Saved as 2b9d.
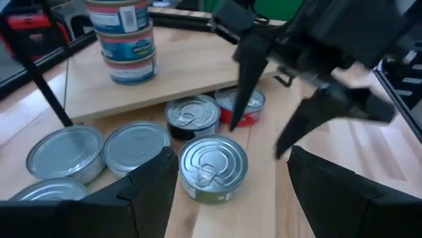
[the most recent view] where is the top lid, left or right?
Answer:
left
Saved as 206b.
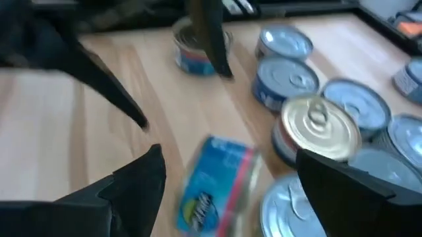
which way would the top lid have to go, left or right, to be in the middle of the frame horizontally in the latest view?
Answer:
left
